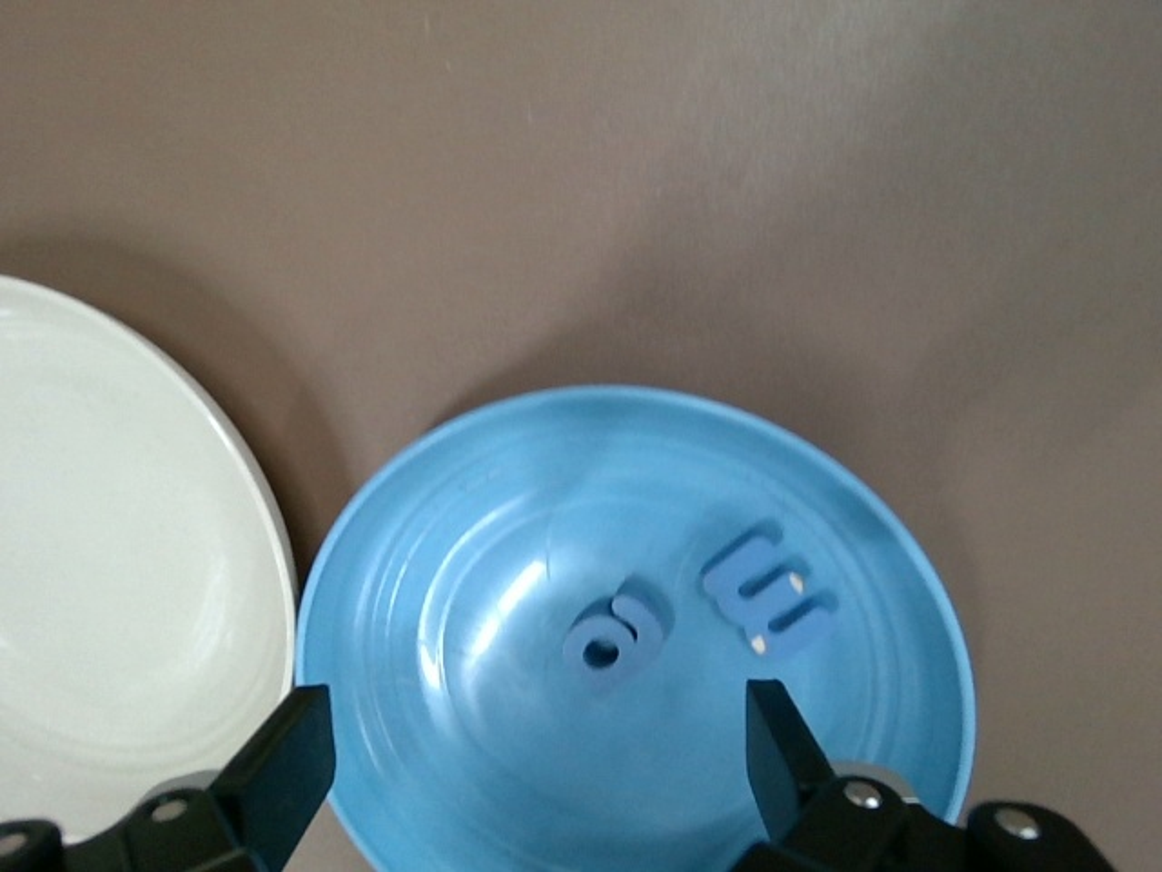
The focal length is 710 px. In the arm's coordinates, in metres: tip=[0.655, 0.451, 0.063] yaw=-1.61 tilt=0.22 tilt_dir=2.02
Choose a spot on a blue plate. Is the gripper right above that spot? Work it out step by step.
Blue plate: at (547, 604)
Spot straight below the gripper: (584, 587)
Gap right in the image ≈ -0.012 m
Gap up in the image ≈ -0.007 m
Image right, in the arm's axes = (cos(yaw), sin(yaw)) = (cos(-1.61), sin(-1.61)) = (-0.039, -0.999)
Image up, in the arm's axes = (-sin(yaw), cos(yaw)) = (0.999, -0.039)
Move = gap right × image right + gap up × image up = -0.012 × (-0.039, -0.999) + (-0.007) × (0.999, -0.039) = (-0.007, 0.012) m
New position = tip + move = (0.655, 0.451) + (-0.007, 0.012) = (0.648, 0.463) m
Length of the move = √((-0.007)² + 0.012²) = 0.014 m
Lined up (within 0.02 m)? 0.014 < 0.02, so yes
